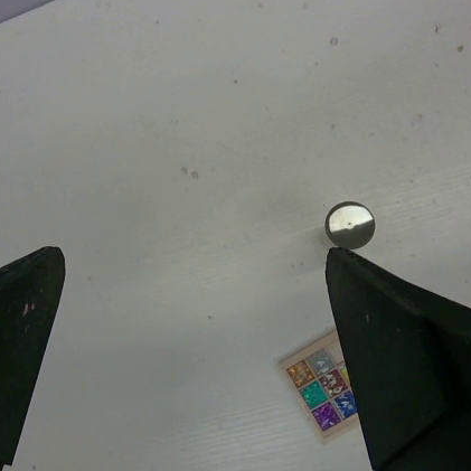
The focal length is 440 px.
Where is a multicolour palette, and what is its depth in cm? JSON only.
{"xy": [314, 370], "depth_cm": 36.8}
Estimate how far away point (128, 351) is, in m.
0.405
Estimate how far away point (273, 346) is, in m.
0.378
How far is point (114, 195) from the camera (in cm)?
43.1
